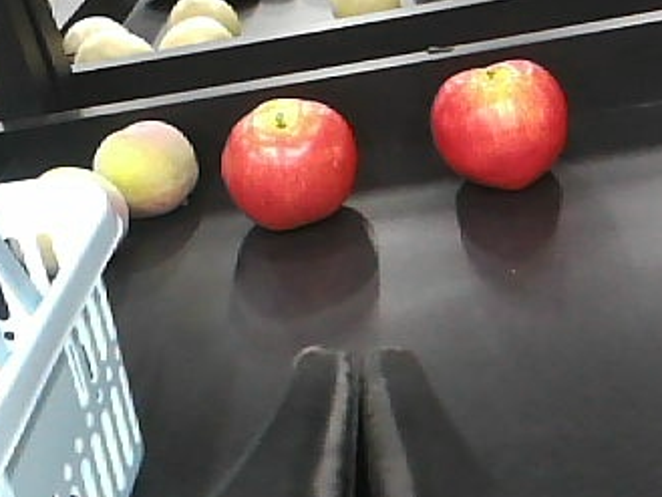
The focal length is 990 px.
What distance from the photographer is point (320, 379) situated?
11.2 centimetres

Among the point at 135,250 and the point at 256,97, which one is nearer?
the point at 135,250

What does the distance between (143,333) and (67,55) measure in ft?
1.484

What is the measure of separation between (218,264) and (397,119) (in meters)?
0.206

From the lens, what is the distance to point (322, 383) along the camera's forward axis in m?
0.108

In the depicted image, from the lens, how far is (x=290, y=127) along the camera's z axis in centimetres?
69.5

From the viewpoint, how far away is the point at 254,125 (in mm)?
705

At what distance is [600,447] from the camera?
0.478 meters

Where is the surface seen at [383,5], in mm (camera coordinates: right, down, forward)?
(54, -252, 1014)

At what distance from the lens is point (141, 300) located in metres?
0.684

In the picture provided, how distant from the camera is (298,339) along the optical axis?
1.999 feet

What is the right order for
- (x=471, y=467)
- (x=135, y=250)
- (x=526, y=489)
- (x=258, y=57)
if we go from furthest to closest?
(x=258, y=57), (x=135, y=250), (x=526, y=489), (x=471, y=467)

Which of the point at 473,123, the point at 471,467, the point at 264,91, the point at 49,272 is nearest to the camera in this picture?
the point at 471,467

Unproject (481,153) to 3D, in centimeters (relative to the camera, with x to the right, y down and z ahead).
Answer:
(10.4, -6.5, 68.5)

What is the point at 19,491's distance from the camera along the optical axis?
37.0 cm

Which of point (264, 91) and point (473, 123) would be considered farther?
point (264, 91)

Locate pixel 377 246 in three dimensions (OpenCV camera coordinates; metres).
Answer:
(0.032, -0.001, 0.688)

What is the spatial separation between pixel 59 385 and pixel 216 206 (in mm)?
386

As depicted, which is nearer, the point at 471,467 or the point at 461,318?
the point at 471,467

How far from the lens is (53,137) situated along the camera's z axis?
0.830 metres

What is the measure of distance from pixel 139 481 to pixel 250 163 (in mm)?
245

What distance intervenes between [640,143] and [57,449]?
50.2cm

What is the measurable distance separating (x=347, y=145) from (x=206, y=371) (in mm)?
201
